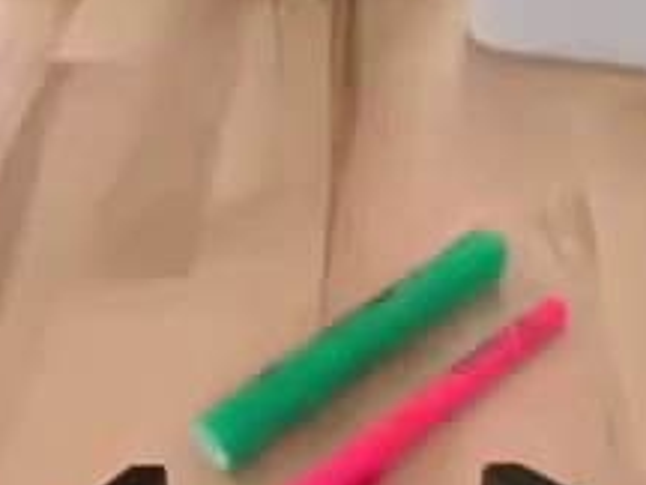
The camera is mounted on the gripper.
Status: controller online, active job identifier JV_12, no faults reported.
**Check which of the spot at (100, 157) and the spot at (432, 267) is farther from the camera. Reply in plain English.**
It would be the spot at (100, 157).

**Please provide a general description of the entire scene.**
A green marker and a pink marker lie diagonally, side by side, on a light brown surface with visible lines or creases. Part of a pale grey or white object is visible in the upper right corner. Two dark shapes, probably the tips of a gripper, appear at the bottom edge.

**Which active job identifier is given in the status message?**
The identifier is JV_12.

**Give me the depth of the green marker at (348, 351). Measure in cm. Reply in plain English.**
I'd estimate 29.1cm.

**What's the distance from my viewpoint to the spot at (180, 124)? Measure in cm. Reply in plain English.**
Estimated at 41.4cm.

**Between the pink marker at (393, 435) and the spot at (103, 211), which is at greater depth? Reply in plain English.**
The spot at (103, 211) lies farther out.

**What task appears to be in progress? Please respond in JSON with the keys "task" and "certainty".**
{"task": "possibly approaching the markers in order to pick one up", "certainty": "low"}

